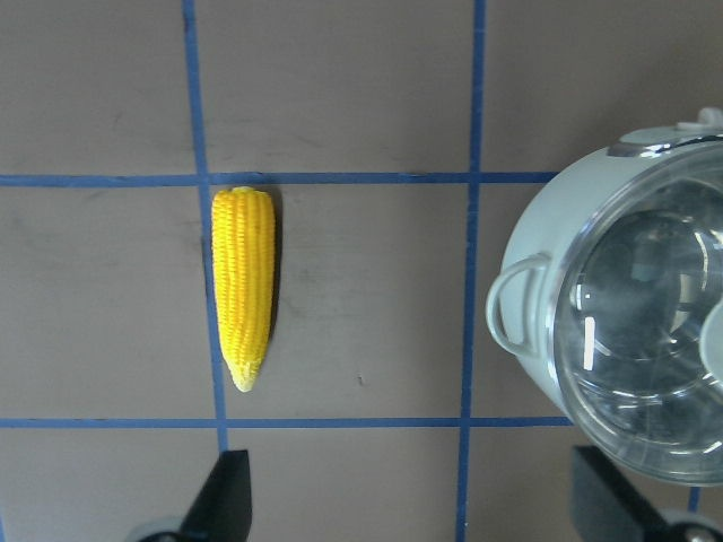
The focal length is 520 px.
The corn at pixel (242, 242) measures 4.8 cm across.
